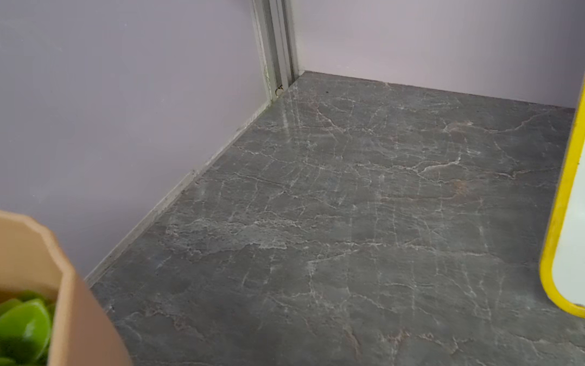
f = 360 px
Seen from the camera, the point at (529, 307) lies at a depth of 0.200 m.
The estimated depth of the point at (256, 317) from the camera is 0.228 m.
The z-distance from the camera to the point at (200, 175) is 0.345 m.
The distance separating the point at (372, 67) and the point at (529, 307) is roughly 0.313 m.
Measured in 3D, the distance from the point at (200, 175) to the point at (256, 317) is 0.155 m.
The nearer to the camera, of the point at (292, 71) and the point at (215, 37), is the point at (215, 37).
